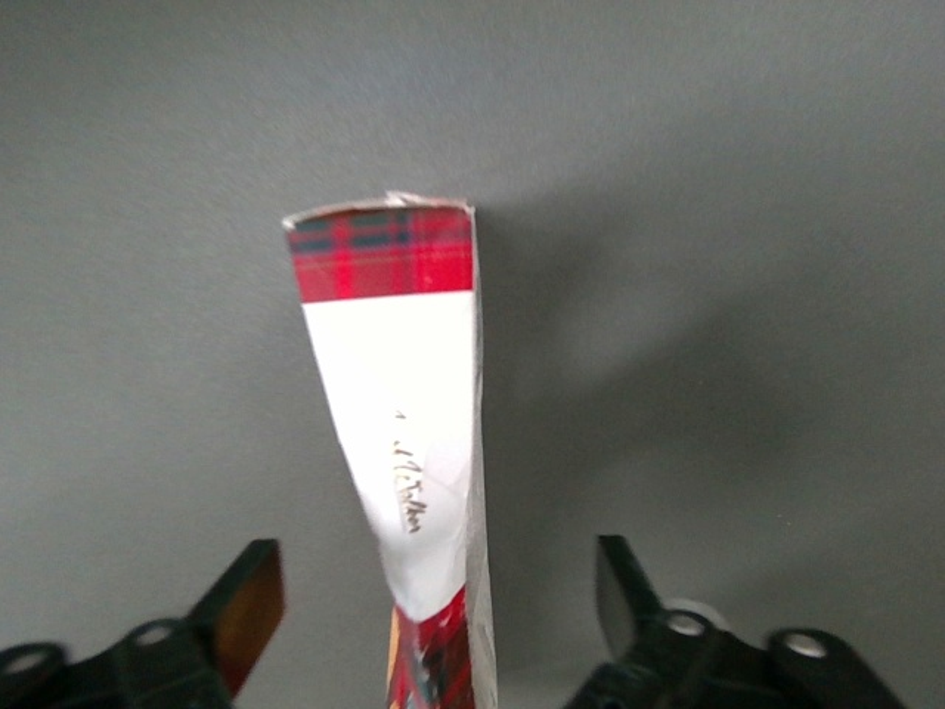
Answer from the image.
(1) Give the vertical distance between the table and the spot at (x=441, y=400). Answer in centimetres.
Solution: Relative to the table, the height of the spot at (x=441, y=400) is 10.6 cm.
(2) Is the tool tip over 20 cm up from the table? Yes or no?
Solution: no
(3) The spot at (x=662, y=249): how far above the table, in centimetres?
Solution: The spot at (x=662, y=249) is 0.0 cm above the table.
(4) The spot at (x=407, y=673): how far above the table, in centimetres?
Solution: The spot at (x=407, y=673) is 10.4 cm above the table.
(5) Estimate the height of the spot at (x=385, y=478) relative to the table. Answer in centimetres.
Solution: The spot at (x=385, y=478) is 10.8 cm above the table.
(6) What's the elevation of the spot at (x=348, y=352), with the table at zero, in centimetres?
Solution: Relative to the table, the height of the spot at (x=348, y=352) is 10.9 cm.
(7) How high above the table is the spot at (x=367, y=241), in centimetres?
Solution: Relative to the table, the height of the spot at (x=367, y=241) is 10.9 cm.
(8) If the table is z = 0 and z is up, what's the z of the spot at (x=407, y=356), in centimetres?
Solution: Measured up from the table, the spot at (x=407, y=356) is at 10.8 cm.
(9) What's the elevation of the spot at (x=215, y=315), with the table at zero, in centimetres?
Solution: Measured up from the table, the spot at (x=215, y=315) is at 0.0 cm.
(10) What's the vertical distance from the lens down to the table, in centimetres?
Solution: The lens's height over the table is 22.1 cm.
